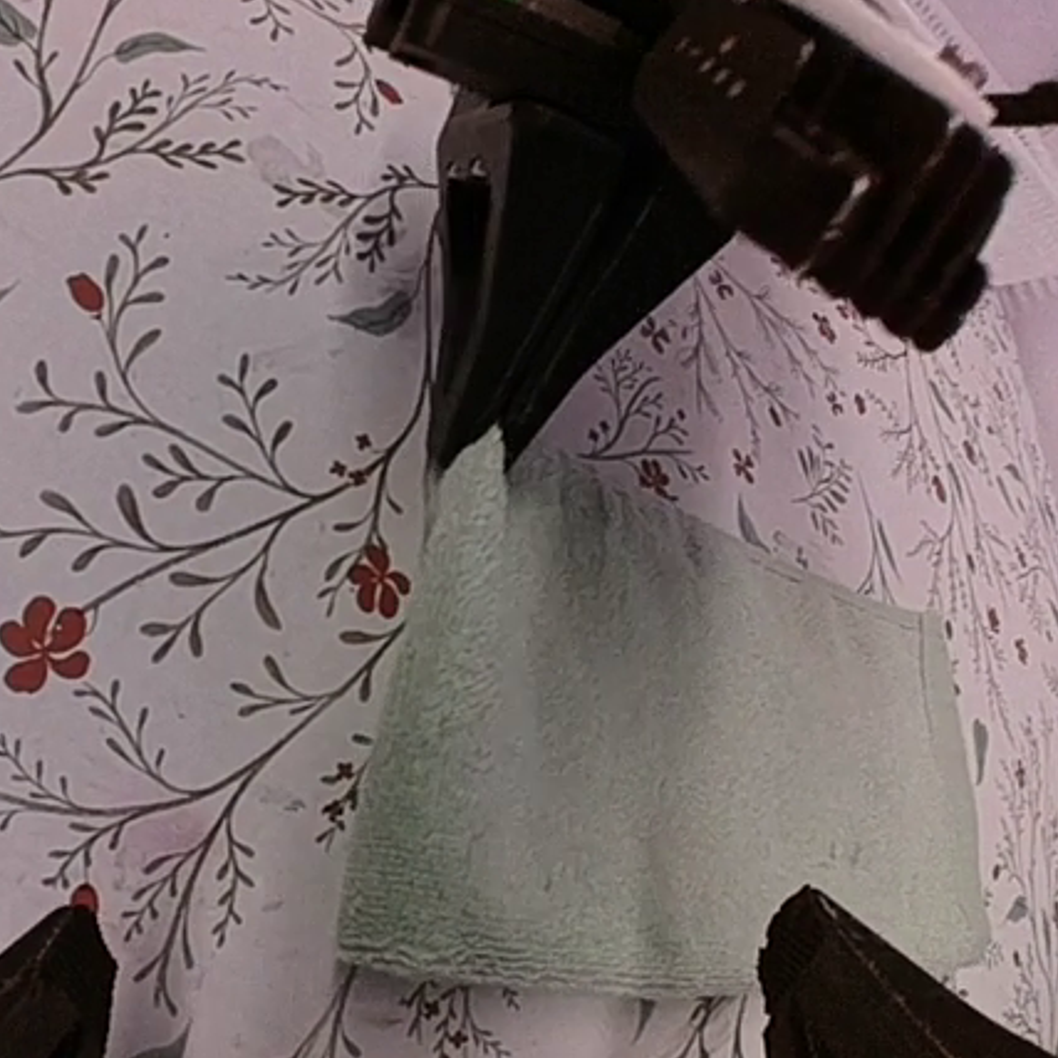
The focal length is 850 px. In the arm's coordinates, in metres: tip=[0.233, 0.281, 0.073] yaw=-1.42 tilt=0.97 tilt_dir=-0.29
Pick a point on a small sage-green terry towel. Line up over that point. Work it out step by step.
Small sage-green terry towel: at (652, 732)
Where the gripper would land: (253, 920)
Gap right in the picture: about 0.102 m
Gap up in the picture: about 0.042 m
Picture right, in the arm's axes = (cos(yaw), sin(yaw)) = (cos(-1.42), sin(-1.42)) = (0.150, -0.989)
Picture up, in the arm's axes = (-sin(yaw), cos(yaw)) = (0.989, 0.150)
Move = gap right * picture right + gap up * picture up = 0.102 * (0.150, -0.989) + 0.042 * (0.989, 0.150) = (0.057, -0.095) m
Goal = tip + move = (0.233, 0.281) + (0.057, -0.095) = (0.290, 0.186) m
Length of the move = sqrt(0.057^2 + (-0.095)^2) = 0.111 m
Lined up already (within 0.02 m)? 0.111 >= 0.02, so no
